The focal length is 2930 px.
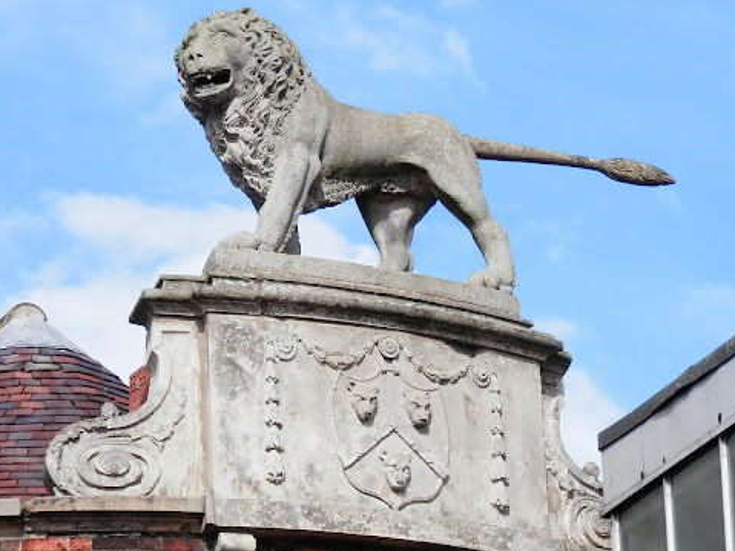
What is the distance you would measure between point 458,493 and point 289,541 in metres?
1.11

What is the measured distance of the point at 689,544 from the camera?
14307mm

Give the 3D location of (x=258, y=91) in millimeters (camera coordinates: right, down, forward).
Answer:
(-634, -1071, 17062)

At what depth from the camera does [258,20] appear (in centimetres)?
1708

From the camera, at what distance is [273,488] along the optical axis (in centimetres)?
1601

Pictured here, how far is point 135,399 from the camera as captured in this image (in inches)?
672

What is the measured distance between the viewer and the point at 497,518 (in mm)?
16580

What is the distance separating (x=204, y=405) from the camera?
53.3 feet

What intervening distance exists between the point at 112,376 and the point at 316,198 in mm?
3348

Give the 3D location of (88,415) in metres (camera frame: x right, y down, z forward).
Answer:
(-1.83, 0.92, 19.21)

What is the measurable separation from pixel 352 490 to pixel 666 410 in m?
2.24

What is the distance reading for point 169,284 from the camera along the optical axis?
16443 millimetres

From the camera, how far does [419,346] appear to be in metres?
16.8

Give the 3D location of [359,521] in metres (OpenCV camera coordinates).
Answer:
(-0.04, 1.34, 16.03)

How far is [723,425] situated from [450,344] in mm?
3145

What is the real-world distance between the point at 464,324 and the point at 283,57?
6.20 feet

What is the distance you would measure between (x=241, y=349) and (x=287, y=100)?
5.39ft

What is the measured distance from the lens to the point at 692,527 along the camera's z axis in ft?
46.9
